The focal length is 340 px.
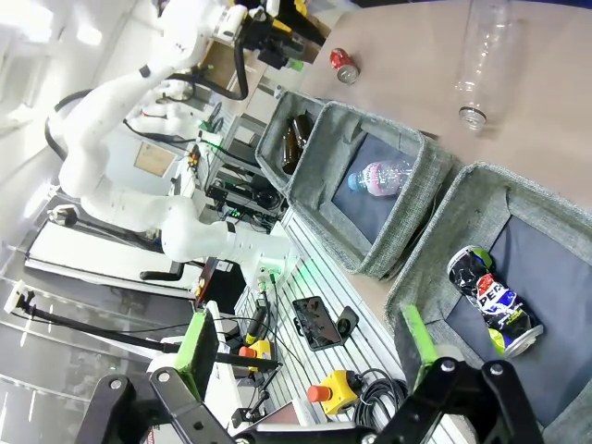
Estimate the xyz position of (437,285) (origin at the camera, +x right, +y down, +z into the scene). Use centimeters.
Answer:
(18.4, 7.4, 40.9)

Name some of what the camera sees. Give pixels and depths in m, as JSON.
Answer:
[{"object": "crushed red can", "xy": [344, 65], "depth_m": 0.735}, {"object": "dented black can", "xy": [490, 300], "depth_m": 0.304}, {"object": "grey basket", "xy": [481, 177], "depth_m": 0.343}]

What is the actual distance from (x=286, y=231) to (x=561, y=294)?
0.912 meters

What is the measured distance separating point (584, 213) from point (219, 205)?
2593 millimetres

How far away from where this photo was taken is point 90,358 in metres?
2.700

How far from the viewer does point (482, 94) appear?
37.7 cm

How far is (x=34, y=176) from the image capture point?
321.2 centimetres

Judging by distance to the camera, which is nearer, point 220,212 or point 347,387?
point 347,387

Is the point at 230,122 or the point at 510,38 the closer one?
the point at 510,38

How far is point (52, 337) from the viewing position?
257.9 cm

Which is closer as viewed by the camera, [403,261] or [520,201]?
[520,201]

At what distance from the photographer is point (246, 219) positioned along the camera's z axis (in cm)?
272.2

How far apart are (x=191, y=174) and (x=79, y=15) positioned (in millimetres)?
2590

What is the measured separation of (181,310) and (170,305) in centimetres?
14.7

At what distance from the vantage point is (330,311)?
0.821 metres

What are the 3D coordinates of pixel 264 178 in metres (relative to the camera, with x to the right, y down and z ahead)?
(-0.256, -0.394, 2.623)

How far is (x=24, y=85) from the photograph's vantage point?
91.17 inches

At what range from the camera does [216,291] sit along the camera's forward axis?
7.555ft
